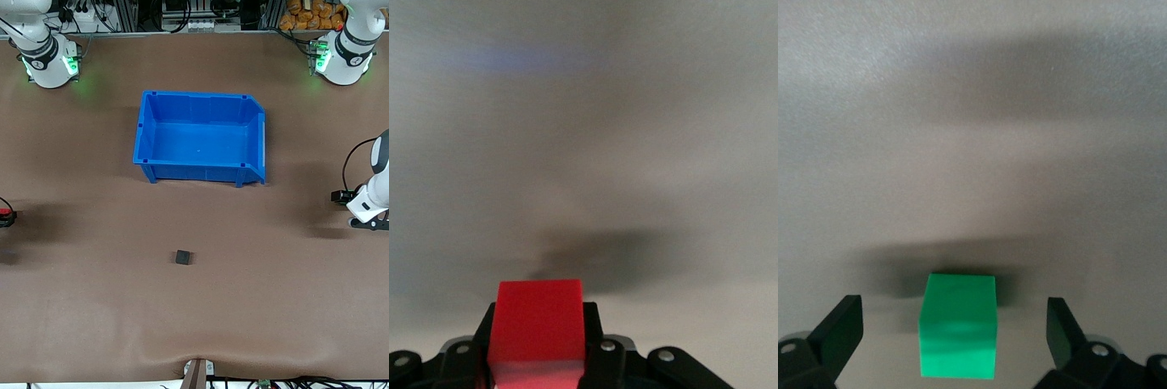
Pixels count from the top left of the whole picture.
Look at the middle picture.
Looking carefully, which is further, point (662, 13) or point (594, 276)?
point (594, 276)

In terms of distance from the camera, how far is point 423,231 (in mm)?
151

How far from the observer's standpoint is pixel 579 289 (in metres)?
0.138

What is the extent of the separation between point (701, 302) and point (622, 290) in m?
0.039

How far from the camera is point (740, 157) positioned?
120mm

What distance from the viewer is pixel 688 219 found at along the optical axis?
0.450 feet

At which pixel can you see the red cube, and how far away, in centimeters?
(537, 330), 12.4 centimeters

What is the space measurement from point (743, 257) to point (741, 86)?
0.077m

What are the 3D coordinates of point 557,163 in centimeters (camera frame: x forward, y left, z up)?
(12.5, 1.0, 1.2)

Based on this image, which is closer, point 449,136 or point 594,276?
point 449,136

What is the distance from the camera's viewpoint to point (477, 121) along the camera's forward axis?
0.118 meters

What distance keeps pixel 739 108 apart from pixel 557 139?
0.202ft

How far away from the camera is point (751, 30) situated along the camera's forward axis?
9.7 cm

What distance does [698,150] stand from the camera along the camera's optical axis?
0.120 meters

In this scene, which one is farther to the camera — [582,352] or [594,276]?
[594,276]

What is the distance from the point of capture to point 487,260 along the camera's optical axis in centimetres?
15.9

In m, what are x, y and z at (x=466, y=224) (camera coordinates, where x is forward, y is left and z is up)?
(0.146, 0.053, -0.014)

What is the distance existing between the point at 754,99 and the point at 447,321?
0.641ft
